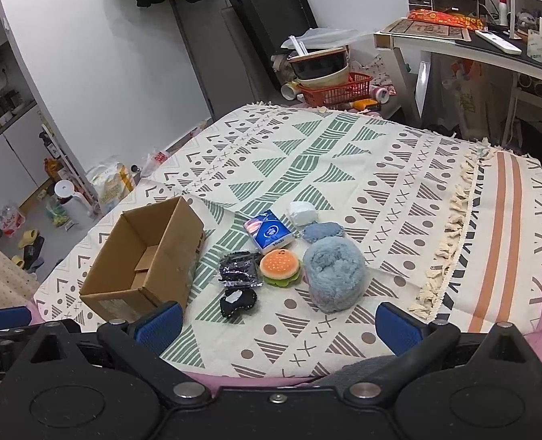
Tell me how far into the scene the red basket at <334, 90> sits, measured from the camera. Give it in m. 0.751 m.
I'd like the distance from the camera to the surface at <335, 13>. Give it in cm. 94.5 cm.
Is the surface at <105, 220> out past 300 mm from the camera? Yes.
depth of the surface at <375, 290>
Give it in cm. 37.1 cm.
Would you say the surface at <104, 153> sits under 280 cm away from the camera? Yes.
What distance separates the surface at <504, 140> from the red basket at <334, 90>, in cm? 56.2 cm.
